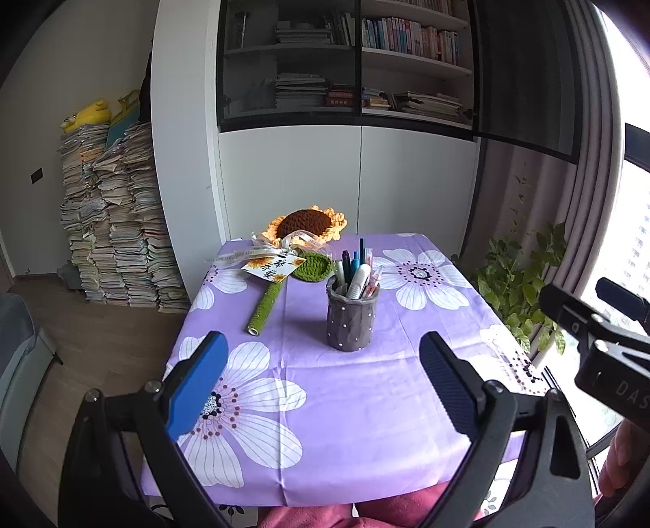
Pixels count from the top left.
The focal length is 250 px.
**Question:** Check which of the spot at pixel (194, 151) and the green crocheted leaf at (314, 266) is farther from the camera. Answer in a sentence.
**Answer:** The spot at pixel (194, 151) is deeper.

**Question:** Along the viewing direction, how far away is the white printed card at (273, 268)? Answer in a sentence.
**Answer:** The depth is 19.3 inches.

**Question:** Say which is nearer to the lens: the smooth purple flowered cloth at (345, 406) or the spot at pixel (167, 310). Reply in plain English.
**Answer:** The smooth purple flowered cloth at (345, 406), by the look of it.

